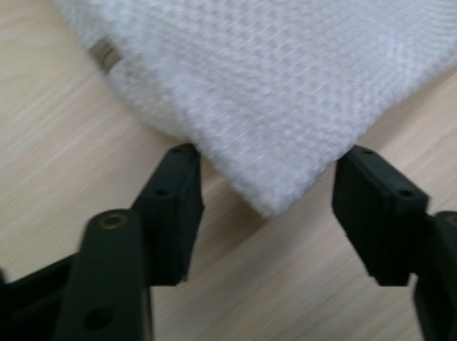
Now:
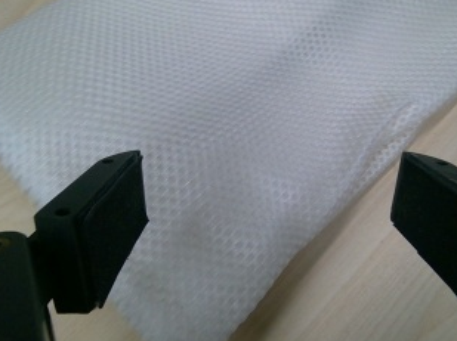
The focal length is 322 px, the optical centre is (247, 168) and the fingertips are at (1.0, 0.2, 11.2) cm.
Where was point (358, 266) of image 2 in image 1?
[414, 159]
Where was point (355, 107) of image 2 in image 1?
out of view
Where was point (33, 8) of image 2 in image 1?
out of view
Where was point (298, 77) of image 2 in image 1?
out of view
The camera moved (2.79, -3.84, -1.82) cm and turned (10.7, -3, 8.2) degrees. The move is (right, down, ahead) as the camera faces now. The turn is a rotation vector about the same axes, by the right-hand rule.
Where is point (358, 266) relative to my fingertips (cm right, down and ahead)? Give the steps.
Same point in image 1: (414, 159)
Lens distortion: small
Corrected for the turn = (414, 159) rotated by (-10.7, 3, -8.2) degrees = (438, 194)
Shift in x = 438 - 358 = 80 px
Pixels from centre = 438 - 247 = 191 px
Depth = (focal length · move right - pixels from centre · move ahead) / shift = (322 · 2.79 - 191 · (-1.82)) / 80 = (898.38 - (-347.62)) / 80 = 1246 / 80 = 15.6 cm
Right of the camera = (x - centre x) · depth / focal length = (358 - 247) · 15.6 / 322 = 5.4 cm
Down from the camera = (y - centre y) · depth / focal length = (266 - 168) · 15.6 / 322 = 4.7 cm
Offset = (right, down, depth) - fingertips = (5.4, 4.7, 15.6) - (1.0, 0.2, 11.2) = (4.4, 4.5, 4.4) cm
If I closed now, would that point be between the fingertips? no
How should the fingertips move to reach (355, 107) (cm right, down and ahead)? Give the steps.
Same point in image 1: out of view, so can't triangulate
Depth ≈ 18.1 cm
Right of the camera = (x - centre x) · depth / focal length = (355 - 247) · 18.1 / 322 = 6.1 cm
Down from the camera = (y - centre y) · depth / focal length = (107 - 168) · 18.1 / 322 = -3.4 cm
Offset = (right, down, depth) - fingertips = (6.1, -3.4, 18.1) - (1.0, 0.2, 11.2) = (5.1, -3.6, 6.9) cm
If I closed now, would that point be between the fingertips? no
